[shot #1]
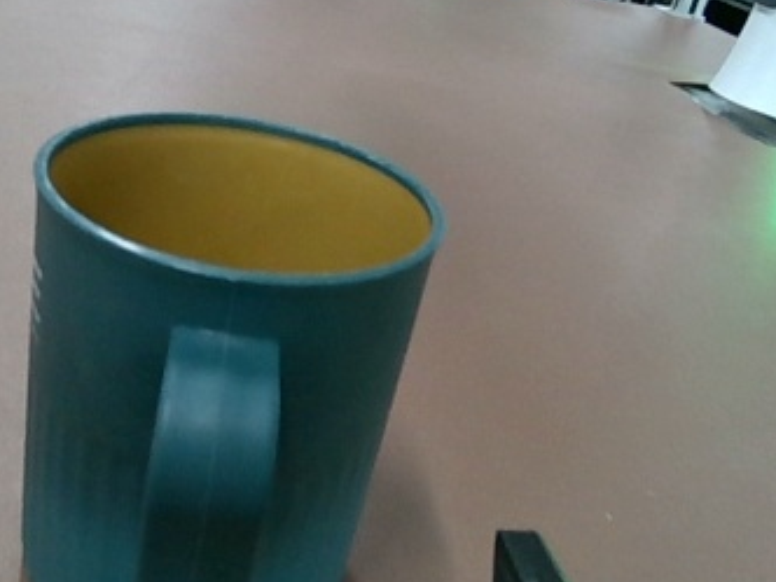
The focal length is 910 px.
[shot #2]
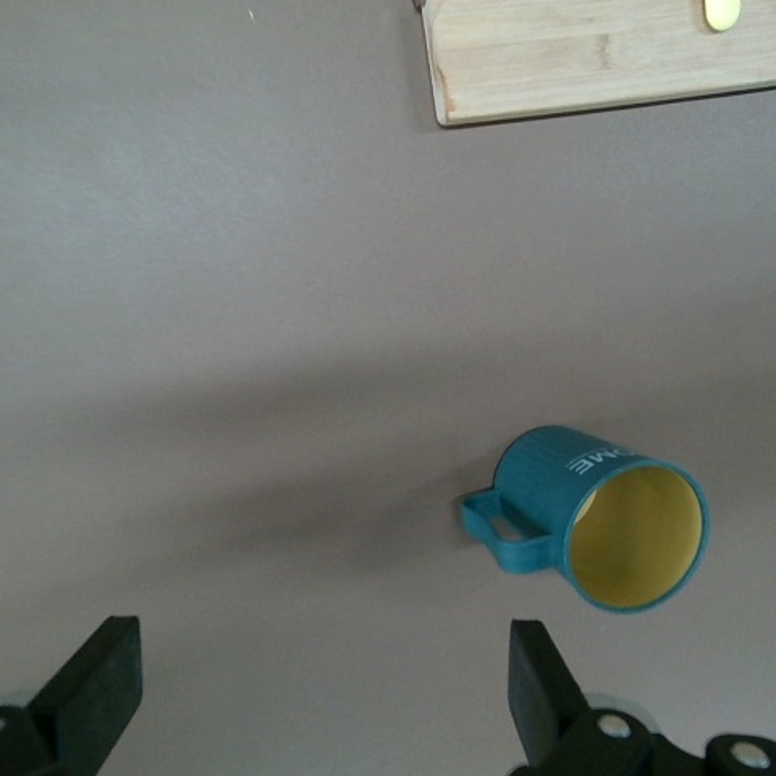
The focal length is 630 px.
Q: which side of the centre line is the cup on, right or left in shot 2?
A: right
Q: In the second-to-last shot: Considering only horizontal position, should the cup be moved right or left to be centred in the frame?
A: right
